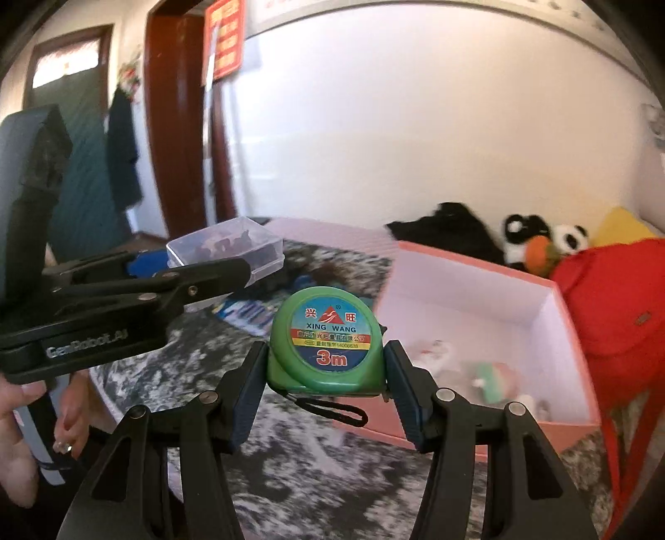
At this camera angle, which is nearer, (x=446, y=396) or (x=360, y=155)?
(x=446, y=396)

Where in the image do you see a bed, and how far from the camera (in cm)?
(291,457), 26.5 cm

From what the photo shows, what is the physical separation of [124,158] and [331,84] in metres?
1.87

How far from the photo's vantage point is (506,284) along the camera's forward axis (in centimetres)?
39.5

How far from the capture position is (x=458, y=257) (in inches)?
16.85

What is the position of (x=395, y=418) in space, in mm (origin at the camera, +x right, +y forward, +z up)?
(80, 261, -160)

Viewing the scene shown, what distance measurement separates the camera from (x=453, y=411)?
6.2 cm

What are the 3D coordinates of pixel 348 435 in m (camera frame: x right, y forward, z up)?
(0.029, 0.290, -0.203)

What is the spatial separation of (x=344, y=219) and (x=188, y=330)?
68.8 cm

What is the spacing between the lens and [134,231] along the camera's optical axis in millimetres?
1996

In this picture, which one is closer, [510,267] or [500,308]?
[500,308]

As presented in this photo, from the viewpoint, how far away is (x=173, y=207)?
1535 millimetres

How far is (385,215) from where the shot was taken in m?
0.86

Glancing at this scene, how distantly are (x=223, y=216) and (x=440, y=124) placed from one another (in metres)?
1.09

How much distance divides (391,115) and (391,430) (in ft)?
2.69

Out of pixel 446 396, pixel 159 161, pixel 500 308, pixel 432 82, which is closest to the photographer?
pixel 446 396

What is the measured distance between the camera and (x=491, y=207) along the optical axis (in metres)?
0.66

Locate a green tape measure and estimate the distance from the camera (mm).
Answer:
(326,341), 101 mm

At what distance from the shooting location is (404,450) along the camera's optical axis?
0.27 metres
